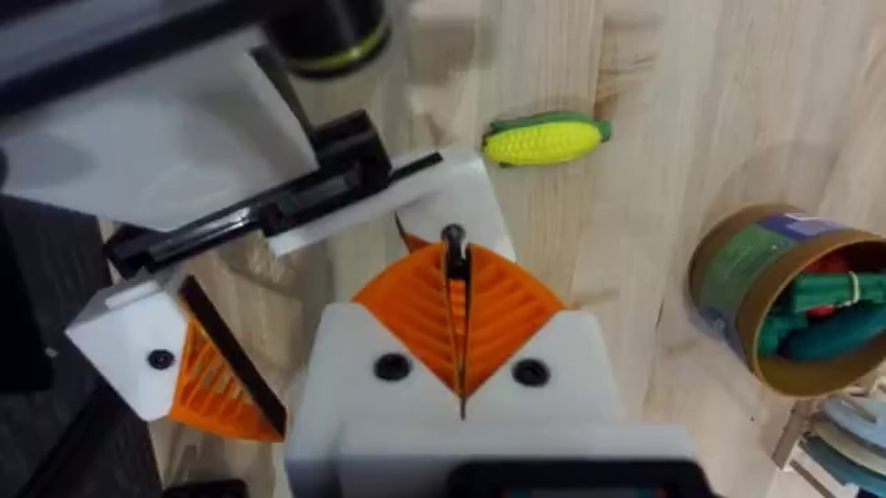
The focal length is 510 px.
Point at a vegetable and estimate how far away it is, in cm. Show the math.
Position in the image: (543, 139)
Opposite edges: (481, 148), (612, 129)
Size in pixels = sqrt((612 - 481)**2 + (148 - 129)**2) = 132 px
Actual size ~ 9.6 cm
Distance = focal length * actual size / size in pixels = 510 * 9.6 / 132 = 37.1 cm
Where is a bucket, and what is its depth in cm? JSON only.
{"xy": [755, 296], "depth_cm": 37.2}
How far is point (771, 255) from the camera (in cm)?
37.9
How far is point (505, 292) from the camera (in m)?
0.171
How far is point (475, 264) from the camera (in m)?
0.181
